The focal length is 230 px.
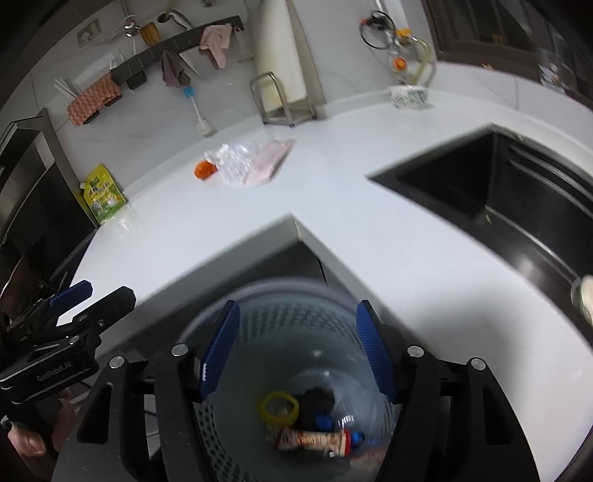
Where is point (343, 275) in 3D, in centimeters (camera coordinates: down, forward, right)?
(1.9, 18.4, 3.7)

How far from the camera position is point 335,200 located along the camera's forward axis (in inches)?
9.05

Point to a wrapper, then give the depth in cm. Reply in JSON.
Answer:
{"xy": [315, 439], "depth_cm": 26.4}

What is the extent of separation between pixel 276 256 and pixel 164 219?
22.7 cm

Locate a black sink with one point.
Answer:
[500,185]

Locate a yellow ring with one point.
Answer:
[278, 407]

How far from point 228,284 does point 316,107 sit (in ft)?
1.68

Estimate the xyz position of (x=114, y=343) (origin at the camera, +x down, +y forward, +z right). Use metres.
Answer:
(0.118, 0.209, -0.240)

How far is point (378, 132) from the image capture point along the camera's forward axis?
0.36 metres

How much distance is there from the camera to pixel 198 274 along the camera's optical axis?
0.22m

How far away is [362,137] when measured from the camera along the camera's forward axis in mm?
352

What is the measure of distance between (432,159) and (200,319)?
363 millimetres

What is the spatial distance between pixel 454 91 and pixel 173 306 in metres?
0.79

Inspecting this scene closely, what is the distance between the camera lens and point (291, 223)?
0.794 feet

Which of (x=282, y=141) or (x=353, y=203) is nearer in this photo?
(x=353, y=203)

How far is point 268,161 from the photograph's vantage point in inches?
13.36

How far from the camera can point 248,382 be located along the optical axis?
32.8cm

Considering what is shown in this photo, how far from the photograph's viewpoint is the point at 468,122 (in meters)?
0.33

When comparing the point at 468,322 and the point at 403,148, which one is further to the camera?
the point at 403,148

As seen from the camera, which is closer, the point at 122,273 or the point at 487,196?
the point at 122,273
